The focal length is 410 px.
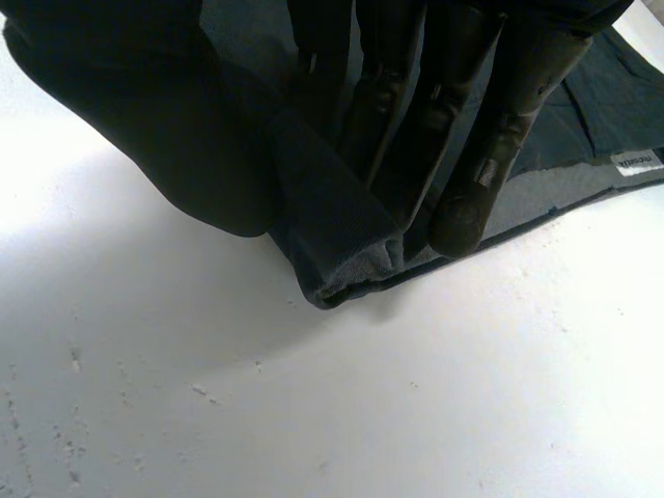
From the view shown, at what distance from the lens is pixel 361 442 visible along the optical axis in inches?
4.87

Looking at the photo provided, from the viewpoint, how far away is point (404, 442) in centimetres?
12.9

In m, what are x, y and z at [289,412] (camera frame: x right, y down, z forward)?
(-0.011, 0.049, 0.120)

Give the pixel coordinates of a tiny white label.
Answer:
[635, 160]

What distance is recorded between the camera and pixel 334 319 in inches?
5.39

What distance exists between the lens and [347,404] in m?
0.13

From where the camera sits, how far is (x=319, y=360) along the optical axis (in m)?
0.13

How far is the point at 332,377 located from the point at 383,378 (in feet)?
0.06

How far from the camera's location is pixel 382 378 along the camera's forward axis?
0.14m

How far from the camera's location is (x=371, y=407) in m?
0.13

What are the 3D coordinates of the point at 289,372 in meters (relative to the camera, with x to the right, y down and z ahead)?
(-0.012, 0.039, 0.124)

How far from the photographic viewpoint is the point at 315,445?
0.389 feet
